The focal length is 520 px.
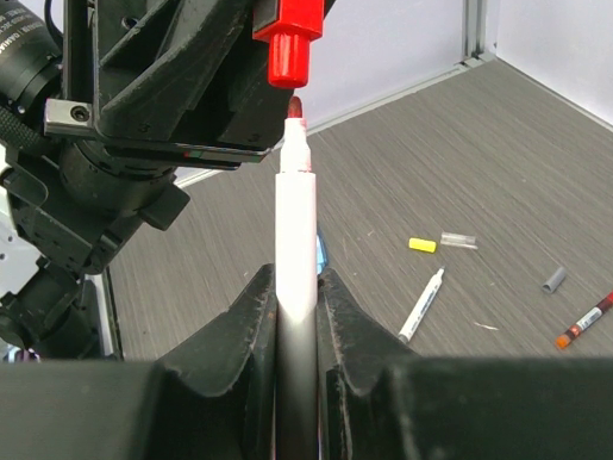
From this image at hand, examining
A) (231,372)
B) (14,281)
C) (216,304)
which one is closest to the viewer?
(231,372)

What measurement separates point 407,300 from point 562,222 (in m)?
0.212

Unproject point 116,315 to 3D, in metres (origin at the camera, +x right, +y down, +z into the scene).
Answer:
(-0.240, 0.107, 0.652)

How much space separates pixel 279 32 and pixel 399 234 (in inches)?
21.94

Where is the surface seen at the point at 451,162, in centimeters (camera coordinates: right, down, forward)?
(20.4, -9.5, 71.9)

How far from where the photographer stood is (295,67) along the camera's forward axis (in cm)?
10.6

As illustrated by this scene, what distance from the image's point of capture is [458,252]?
61.0cm

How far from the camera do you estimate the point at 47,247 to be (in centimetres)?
29.9

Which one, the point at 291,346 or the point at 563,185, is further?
the point at 563,185

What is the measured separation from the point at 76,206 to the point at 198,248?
428 mm

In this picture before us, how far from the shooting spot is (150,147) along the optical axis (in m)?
0.168

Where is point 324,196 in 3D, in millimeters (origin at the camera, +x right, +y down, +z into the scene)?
(25, -48, 724)

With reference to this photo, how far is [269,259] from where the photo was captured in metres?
0.665

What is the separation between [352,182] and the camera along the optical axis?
2.400ft

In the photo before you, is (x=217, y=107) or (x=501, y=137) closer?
(x=217, y=107)

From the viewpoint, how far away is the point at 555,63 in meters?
0.783

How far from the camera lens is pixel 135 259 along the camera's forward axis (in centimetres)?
71.2

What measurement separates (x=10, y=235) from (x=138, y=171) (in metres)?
0.317

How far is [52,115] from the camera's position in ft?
0.531

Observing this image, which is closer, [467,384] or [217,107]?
[467,384]

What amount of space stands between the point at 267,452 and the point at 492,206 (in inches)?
23.76

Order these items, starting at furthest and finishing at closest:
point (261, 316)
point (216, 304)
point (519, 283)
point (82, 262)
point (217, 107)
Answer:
point (216, 304) > point (519, 283) > point (82, 262) > point (217, 107) > point (261, 316)

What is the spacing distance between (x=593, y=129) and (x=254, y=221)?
0.488 meters
